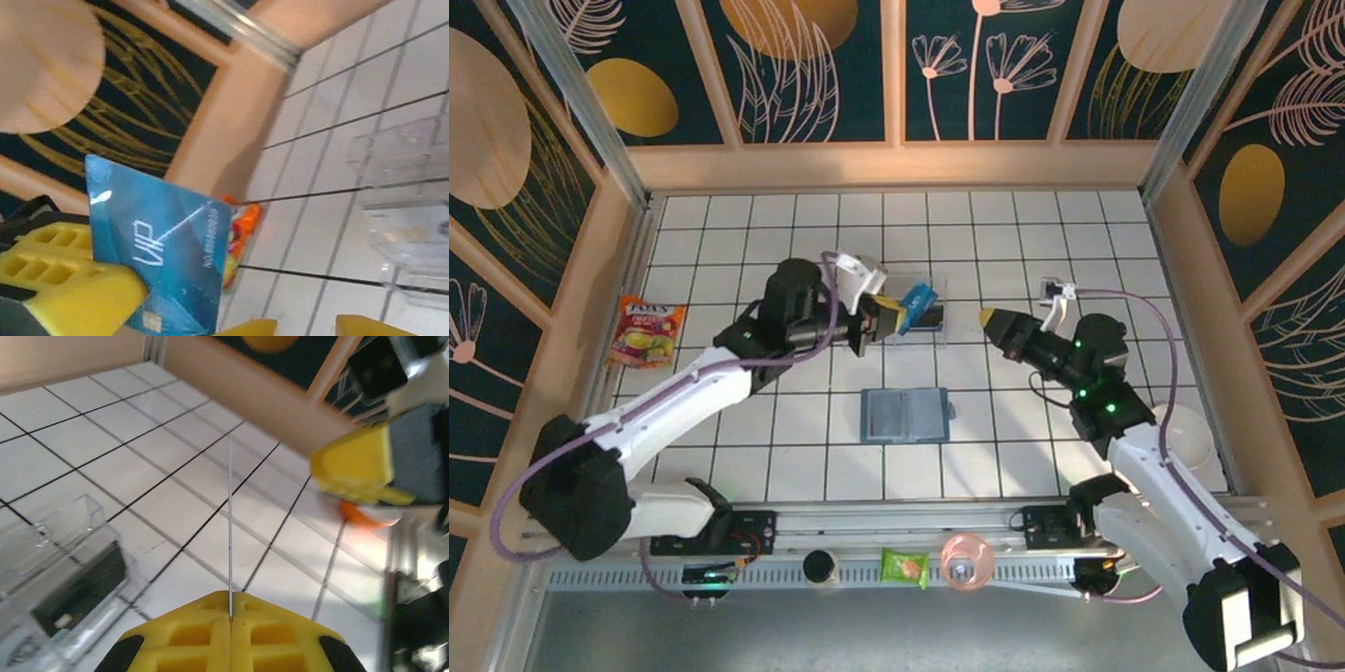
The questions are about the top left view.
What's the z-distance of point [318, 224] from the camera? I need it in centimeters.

Estimated at 56.8 cm.

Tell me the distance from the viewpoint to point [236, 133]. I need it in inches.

Its depth is about 36.3 in.

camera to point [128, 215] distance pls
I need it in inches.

I'd estimate 7.1 in.

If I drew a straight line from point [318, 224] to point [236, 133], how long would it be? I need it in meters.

Just about 0.385 m.

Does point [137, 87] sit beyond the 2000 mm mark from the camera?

No.

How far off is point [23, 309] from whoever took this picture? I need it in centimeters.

About 19.6 cm from the camera.

